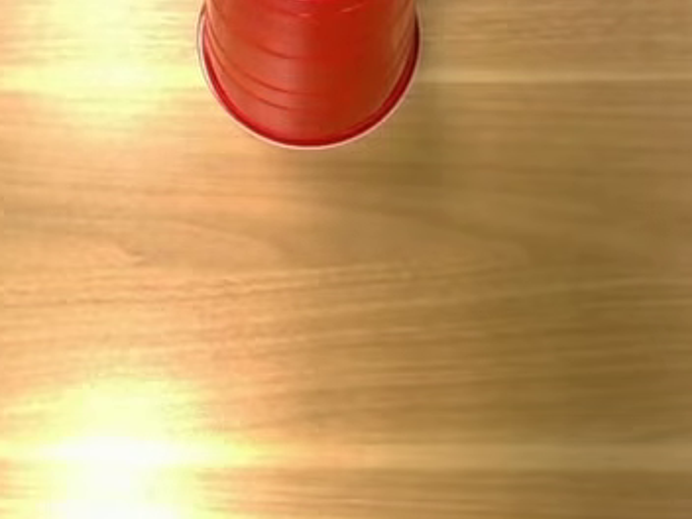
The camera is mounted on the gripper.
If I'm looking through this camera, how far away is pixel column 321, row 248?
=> The camera is 334 mm from pixel column 321, row 248.
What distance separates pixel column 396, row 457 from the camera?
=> 326 mm from the camera.
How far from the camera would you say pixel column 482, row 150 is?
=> The depth is 344 mm.
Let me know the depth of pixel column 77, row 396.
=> Estimated at 318 mm.
